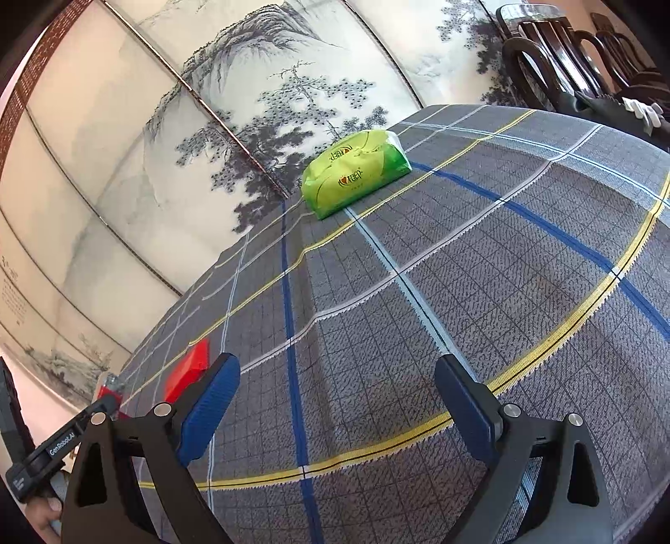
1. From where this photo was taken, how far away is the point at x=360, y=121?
That's 23.8 in.
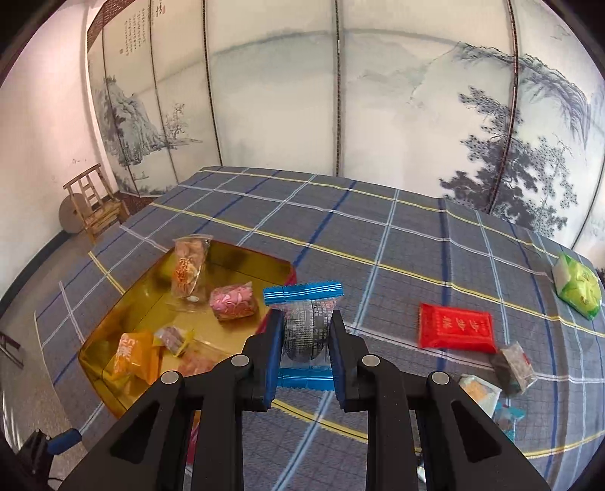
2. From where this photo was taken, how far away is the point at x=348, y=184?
That's 20.6 in.
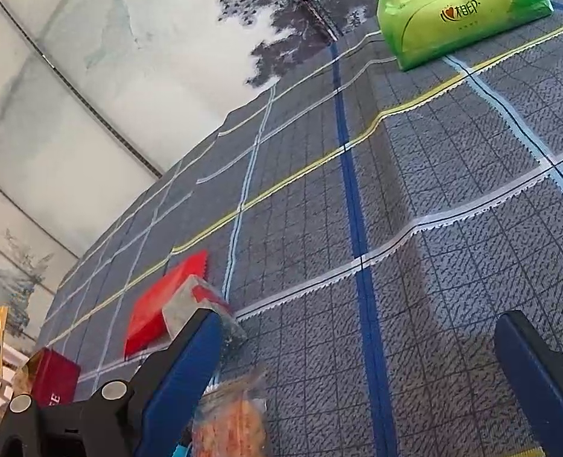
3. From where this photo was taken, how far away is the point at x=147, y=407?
That's 2.9 in.
